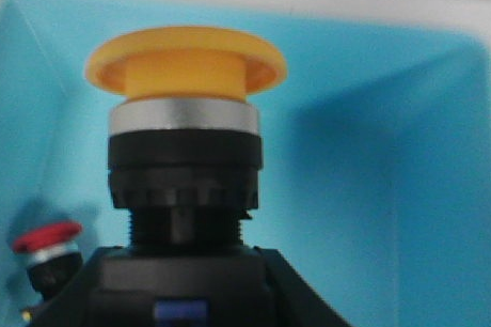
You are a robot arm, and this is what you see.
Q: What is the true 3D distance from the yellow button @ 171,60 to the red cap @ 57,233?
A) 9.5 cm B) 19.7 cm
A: B) 19.7 cm
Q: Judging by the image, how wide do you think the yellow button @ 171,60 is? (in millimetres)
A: 13 mm
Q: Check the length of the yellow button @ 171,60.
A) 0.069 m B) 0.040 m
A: B) 0.040 m
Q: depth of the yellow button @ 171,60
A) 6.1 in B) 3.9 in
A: B) 3.9 in
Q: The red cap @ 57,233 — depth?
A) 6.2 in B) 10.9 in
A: B) 10.9 in
